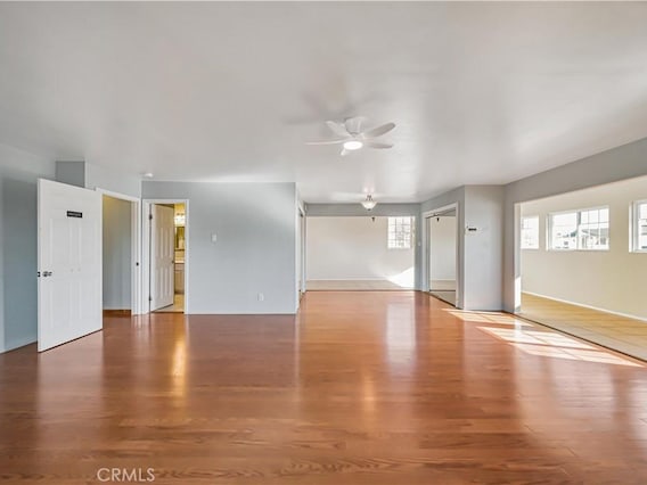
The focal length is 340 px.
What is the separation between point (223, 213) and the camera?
6275mm

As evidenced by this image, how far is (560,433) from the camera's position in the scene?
2.38 meters

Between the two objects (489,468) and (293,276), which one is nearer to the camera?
(489,468)

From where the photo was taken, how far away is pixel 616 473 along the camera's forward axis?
1.99m

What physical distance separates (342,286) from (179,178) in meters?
6.17

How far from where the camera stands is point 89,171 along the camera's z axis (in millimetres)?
4819

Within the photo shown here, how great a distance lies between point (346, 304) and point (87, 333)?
4.73 m

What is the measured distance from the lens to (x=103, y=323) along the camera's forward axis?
5414 mm

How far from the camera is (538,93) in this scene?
2.64 metres

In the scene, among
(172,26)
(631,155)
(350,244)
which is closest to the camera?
(172,26)

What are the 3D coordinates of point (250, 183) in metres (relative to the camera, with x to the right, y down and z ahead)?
(-1.35, -1.07, 6.25)

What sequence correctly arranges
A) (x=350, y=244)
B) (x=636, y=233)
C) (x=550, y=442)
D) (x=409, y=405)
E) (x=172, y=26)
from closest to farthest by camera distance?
(x=172, y=26) → (x=550, y=442) → (x=409, y=405) → (x=636, y=233) → (x=350, y=244)

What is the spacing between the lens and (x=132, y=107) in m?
2.87

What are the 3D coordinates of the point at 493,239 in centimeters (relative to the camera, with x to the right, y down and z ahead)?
(333, -6, 677)

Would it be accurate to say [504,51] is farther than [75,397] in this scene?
No

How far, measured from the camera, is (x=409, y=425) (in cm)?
246

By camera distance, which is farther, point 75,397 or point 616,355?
point 616,355

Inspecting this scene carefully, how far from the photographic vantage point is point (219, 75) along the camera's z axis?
234cm

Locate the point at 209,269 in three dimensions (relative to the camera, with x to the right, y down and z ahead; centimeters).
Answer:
(-210, 49, 624)

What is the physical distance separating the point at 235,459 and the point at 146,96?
265 cm

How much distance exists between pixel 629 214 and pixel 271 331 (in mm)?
6443

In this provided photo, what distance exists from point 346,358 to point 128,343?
2847 mm

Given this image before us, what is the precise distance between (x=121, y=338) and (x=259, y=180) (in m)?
3.22
